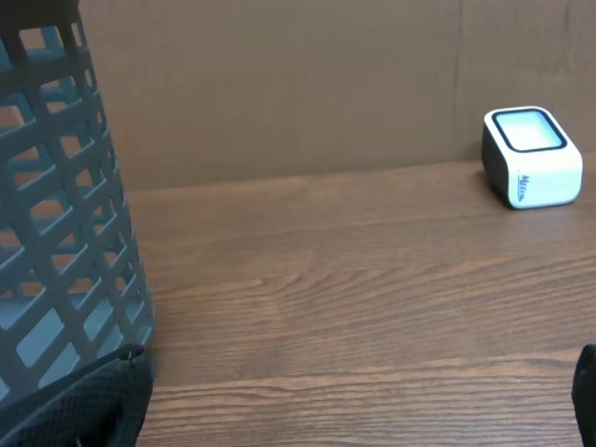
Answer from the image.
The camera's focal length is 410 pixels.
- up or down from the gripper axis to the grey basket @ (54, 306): down
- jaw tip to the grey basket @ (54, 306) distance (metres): 0.174
